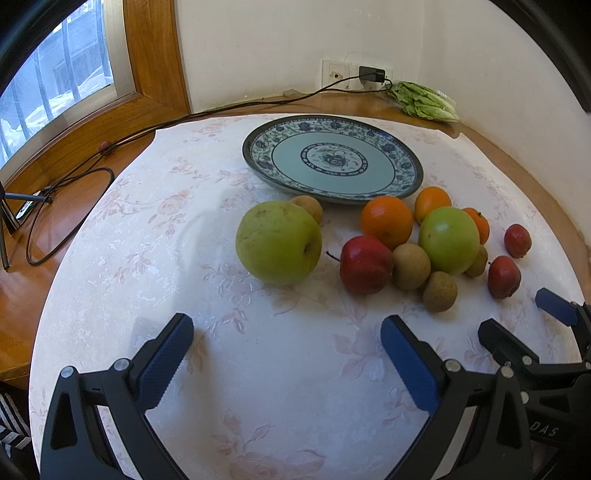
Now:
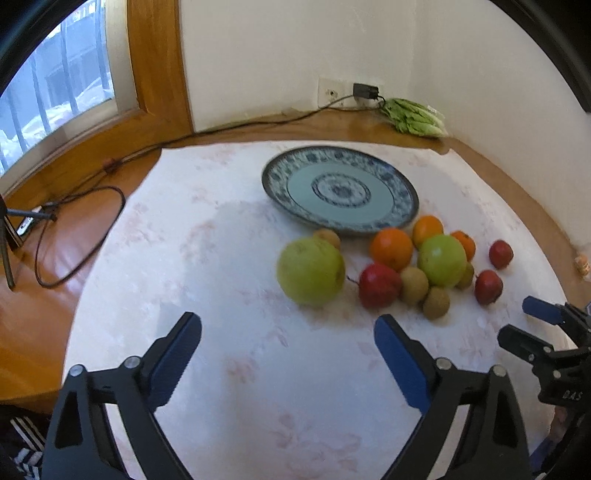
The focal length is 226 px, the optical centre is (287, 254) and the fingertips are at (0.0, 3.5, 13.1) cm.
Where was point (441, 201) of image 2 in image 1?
[450, 179]
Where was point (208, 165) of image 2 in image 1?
[195, 138]
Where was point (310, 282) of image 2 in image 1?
[269, 254]
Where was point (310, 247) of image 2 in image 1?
[272, 212]
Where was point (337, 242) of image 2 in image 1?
[319, 210]
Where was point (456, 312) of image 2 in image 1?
[465, 305]
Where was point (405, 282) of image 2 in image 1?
[399, 261]
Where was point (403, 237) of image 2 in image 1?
[400, 207]
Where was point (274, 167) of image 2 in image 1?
[261, 135]
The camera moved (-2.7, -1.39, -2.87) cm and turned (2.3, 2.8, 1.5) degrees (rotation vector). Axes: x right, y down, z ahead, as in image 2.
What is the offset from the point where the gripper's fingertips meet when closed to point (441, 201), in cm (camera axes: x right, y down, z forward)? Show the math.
Match in image 1: (450, 179)
Lens distortion: too large to triangulate
Estimated depth ≈ 25.0 cm
Right of the camera ≈ 21.1 cm
Down from the camera ≈ -7.2 cm
Offset = (right, down, depth) − fingertips = (21.1, -7.2, 25.0) − (0.0, 3.5, 13.1) = (21.1, -10.7, 11.9) cm
Would closing now pinch that exact spot? no
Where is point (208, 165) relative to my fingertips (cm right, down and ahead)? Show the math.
Match in image 1: (195, 138)
Lens distortion: too large to triangulate
Estimated depth ≈ 28.3 cm
Right of the camera ≈ -11.0 cm
Down from the camera ≈ -12.3 cm
Offset = (right, down, depth) − fingertips = (-11.0, -12.3, 28.3) − (0.0, 3.5, 13.1) = (-11.0, -15.8, 15.2) cm
Would closing now pinch that exact spot? no
